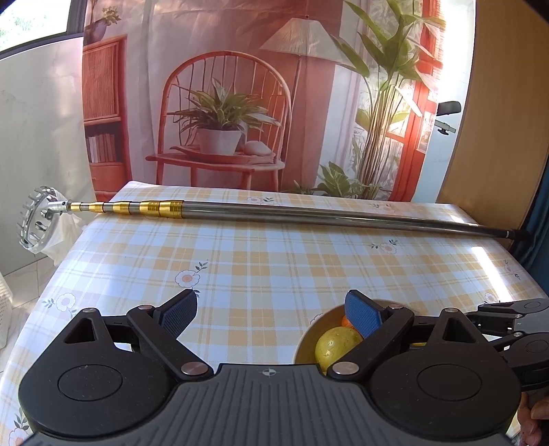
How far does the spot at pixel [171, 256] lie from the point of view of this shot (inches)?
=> 13.2
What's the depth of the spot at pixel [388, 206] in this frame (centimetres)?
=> 55.1
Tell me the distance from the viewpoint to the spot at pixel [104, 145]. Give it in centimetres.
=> 72.7
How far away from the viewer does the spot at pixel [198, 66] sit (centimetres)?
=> 61.7
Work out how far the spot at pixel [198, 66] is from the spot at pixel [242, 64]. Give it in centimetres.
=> 13.0
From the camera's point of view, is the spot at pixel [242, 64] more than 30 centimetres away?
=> Yes.
